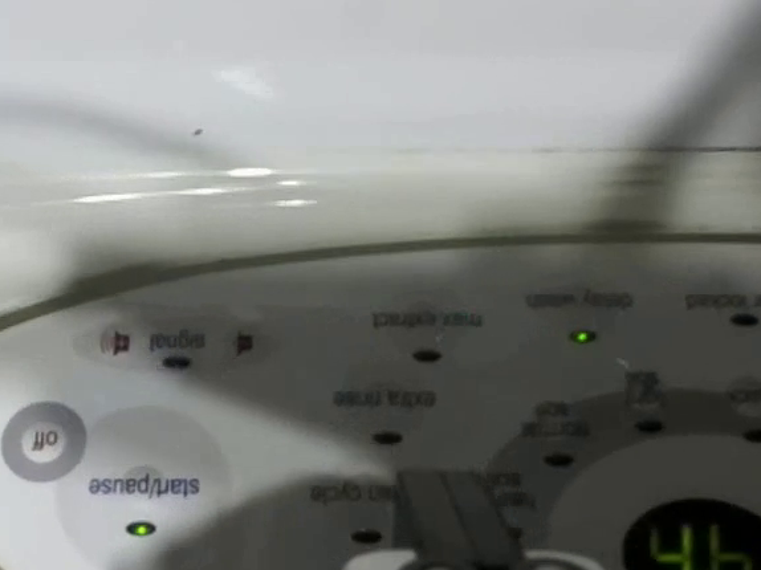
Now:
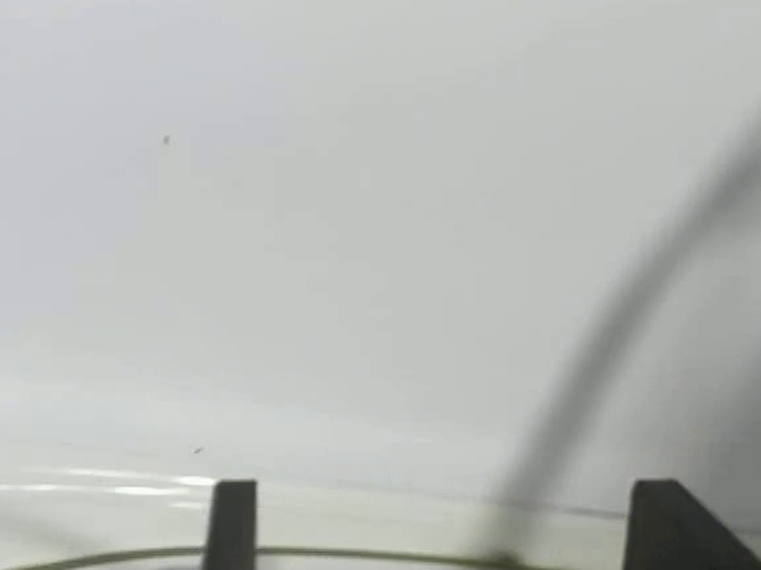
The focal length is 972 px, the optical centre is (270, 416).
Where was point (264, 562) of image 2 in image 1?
[304, 271]
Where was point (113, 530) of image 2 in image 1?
[104, 253]
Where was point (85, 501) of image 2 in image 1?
[63, 219]
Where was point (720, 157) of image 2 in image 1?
out of view
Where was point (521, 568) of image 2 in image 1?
[646, 236]
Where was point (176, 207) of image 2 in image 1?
out of view
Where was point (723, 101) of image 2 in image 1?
out of view
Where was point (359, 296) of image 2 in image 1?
out of view
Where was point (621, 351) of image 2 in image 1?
out of view
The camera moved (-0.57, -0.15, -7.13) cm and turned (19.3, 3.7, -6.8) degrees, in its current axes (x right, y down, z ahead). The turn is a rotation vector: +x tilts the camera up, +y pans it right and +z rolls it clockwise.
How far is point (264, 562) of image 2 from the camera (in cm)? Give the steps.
Same point in image 1: (304, 271)
Lens distortion: small
Corrected for the turn = (304, 271) rotated by (-19.3, -3.7, 6.8) degrees = (238, 602)
Shift in y = 602 - 562 = 40 px
Pixels from centre = 602 - 416 = 186 px
Depth = (focal length * move down - pixels from centre * move ahead) / shift = (972 * (-0.15) - 186 * (-7.13)) / 40 = (-145.8 - (-1326.18)) / 40 = 1180.38 / 40 = 29.5 cm
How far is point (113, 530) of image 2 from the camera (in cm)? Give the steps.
Same point in image 1: (104, 253)
Lens distortion: small
Corrected for the turn = (104, 253) rotated by (-19.3, -3.7, 6.8) degrees = (40, 560)
Shift in x = 40 - 113 = -73 px
Pixels from centre = 40 - 270 = -230 px
Depth = (focal length * move right - pixels from centre * move ahead) / shift = (972 * (-0.57) - (-230) * (-7.13)) / (-73) = (-554.04 - 1639.9) / (-73) = -2193.94 / (-73) = 30.1 cm
